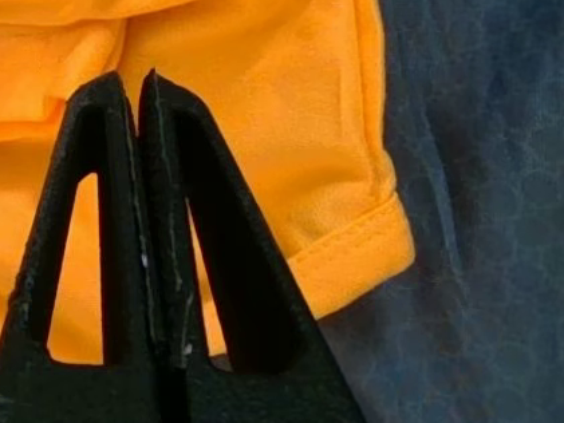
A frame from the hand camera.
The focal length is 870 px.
Let me know the depth of the surface at [283, 396]. Answer in a sentence.
Answer:
The z-distance from the camera to the surface at [283, 396] is 8.5 cm.
Roughly how far is the surface at [283, 396] from the surface at [330, 178] in the actual scene? Reply in plain English.
Answer:
Straight-line distance, the surface at [283, 396] to the surface at [330, 178]: 10.9 cm.
Estimate depth: the surface at [237, 51]. Answer in a sentence.
Answer:
The estimated depth of the surface at [237, 51] from the camera is 20.0 cm.
How much distance separates the camera from the surface at [551, 250]? Answer in a sentence.
Answer:
The surface at [551, 250] has a depth from the camera of 20.1 cm.
How far does the surface at [320, 143] sit from the surface at [237, 51]? Answer in a sentence.
Answer:
The segment joining the surface at [237, 51] and the surface at [320, 143] has a length of 3.0 cm.
Tell me the distance from the viewpoint to the surface at [357, 158]. Answer in a sentence.
Answer:
In this image, the depth of the surface at [357, 158] is roughly 18.9 cm.
I need to know if the surface at [482, 39] is closer than 40 cm to the camera. True or false?
Answer:
True.
From where this photo was taken, how far away is the surface at [330, 178]? Answer in a sentence.
Answer:
The distance between the camera and the surface at [330, 178] comes out to 19.1 cm.
